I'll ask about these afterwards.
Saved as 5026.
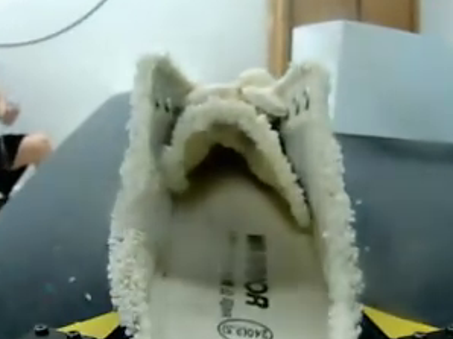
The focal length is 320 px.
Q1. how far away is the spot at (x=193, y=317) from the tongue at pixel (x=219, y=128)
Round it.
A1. Around 3 inches

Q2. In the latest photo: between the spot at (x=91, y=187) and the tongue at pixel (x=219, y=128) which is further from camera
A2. The spot at (x=91, y=187)

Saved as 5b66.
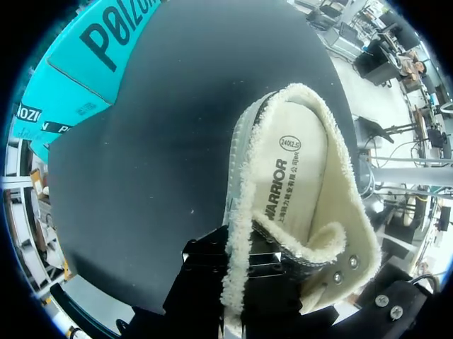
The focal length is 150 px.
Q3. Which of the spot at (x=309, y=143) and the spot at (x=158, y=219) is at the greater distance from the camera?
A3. The spot at (x=158, y=219)

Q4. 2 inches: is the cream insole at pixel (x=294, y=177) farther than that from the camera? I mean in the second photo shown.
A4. Yep

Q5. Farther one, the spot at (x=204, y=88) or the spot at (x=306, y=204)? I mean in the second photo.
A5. The spot at (x=204, y=88)

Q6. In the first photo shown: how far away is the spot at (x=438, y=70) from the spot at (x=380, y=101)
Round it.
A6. Around 4 inches

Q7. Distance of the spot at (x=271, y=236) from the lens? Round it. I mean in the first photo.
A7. Around 5 inches

